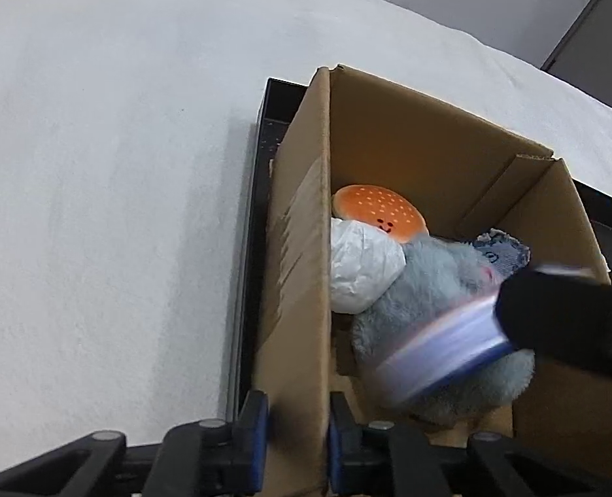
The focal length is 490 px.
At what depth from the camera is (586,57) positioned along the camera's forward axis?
1401mm

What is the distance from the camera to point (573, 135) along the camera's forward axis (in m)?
0.556

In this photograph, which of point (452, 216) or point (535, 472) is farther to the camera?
point (452, 216)

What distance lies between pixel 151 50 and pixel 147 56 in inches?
0.43

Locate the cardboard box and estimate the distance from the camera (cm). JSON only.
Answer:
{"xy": [552, 216], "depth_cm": 25.2}

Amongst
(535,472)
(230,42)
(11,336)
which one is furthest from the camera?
(230,42)

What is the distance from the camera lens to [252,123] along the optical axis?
0.345 metres

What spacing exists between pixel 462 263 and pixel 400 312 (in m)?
0.041

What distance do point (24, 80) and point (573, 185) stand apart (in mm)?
370

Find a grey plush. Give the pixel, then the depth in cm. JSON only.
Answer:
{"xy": [441, 295], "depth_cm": 20.0}

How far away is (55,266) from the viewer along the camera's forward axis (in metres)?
0.228

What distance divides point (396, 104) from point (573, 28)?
5.600 ft

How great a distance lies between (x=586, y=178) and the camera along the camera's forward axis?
49.7cm

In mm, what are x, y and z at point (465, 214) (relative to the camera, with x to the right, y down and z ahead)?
(101, -22, 298)

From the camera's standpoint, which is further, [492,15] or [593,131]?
[492,15]

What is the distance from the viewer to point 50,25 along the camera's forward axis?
34.8cm

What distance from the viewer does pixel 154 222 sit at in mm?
265

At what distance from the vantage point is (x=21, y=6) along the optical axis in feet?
1.167

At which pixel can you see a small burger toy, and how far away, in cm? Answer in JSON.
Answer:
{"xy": [378, 207], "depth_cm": 26.2}

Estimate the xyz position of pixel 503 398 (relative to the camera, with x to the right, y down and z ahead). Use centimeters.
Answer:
(8.6, 6.4, 19.2)
